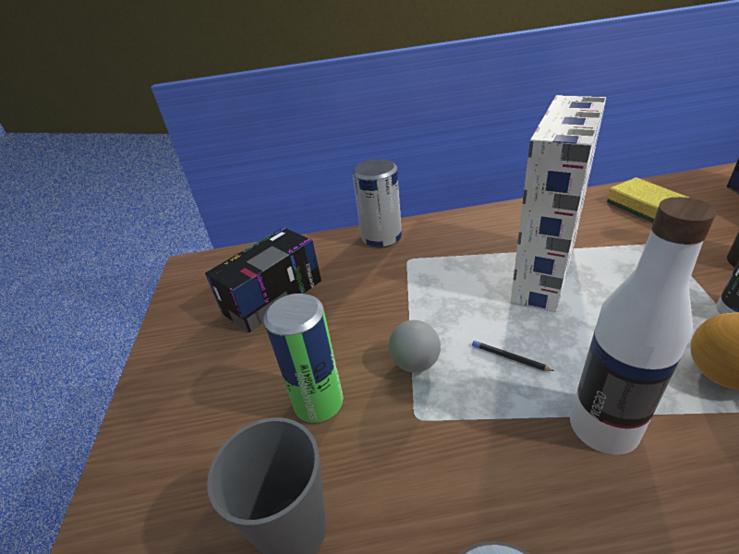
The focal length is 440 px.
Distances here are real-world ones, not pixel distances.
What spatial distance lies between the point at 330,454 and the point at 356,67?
0.718 meters

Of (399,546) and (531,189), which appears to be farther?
(531,189)

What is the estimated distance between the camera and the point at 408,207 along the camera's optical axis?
104.7 cm

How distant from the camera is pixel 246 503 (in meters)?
0.343

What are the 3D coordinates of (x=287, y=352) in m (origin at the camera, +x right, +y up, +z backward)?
(-0.071, -0.065, -0.380)

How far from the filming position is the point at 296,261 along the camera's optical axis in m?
0.583

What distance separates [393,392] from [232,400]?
0.581 ft

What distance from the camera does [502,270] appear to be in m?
0.610

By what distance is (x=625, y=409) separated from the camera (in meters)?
0.350

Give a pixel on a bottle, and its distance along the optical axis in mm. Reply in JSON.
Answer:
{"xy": [641, 332], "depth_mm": 306}

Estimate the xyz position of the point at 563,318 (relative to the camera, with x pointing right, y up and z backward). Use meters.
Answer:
(0.234, -0.049, -0.526)

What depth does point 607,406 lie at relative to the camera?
0.358m

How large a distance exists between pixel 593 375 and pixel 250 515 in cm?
29.8

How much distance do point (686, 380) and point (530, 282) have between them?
181 millimetres

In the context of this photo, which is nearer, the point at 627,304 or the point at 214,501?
the point at 214,501

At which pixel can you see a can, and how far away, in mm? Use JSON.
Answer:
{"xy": [378, 202], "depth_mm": 635}

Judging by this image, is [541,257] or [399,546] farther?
[541,257]

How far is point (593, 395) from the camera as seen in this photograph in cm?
36.6

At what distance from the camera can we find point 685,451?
38.5 cm

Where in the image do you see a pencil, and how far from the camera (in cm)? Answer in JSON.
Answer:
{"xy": [512, 356], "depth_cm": 48.0}
